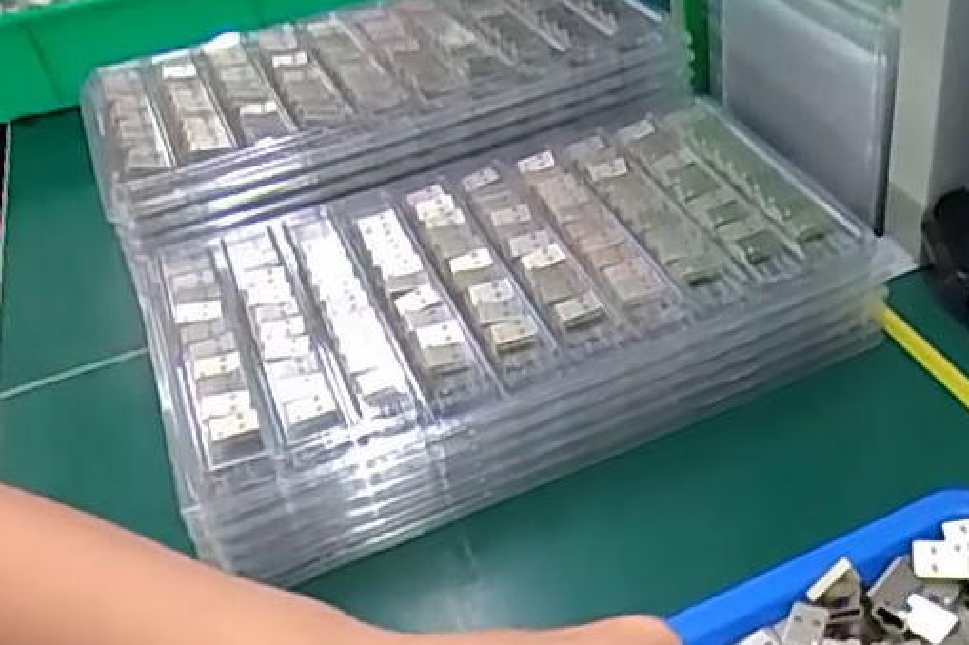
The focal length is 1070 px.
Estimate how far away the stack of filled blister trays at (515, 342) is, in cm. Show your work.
Edge pixels: (170, 458), (878, 240)
Actual span ≈ 33.2 cm
Span in the image = √((878 - 170)² + (458 - 240)²) = 741 px
Distance = focal length × actual span / span in the image = 1070 × 33.2 / 741 = 47.9 cm
